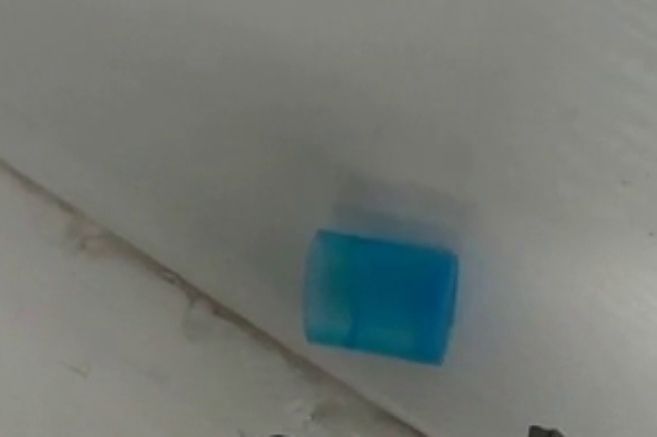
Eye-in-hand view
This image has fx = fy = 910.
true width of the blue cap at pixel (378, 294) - 3.3cm.
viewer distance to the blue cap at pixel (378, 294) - 19.5cm.
